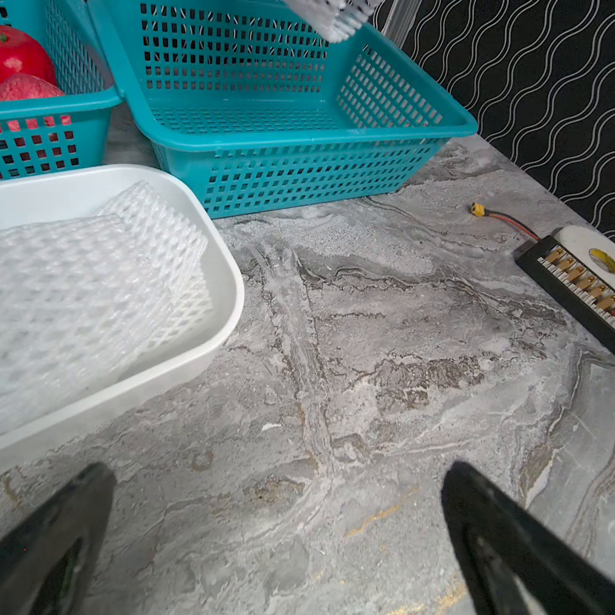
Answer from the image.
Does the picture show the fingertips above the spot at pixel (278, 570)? Yes.
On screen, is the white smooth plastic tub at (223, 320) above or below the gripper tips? Above.
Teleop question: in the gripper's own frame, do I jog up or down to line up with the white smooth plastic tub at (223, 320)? Down.
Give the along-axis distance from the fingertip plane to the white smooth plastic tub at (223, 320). 12.9 cm.
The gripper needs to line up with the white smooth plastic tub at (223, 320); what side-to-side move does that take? 3.8 cm to the left.
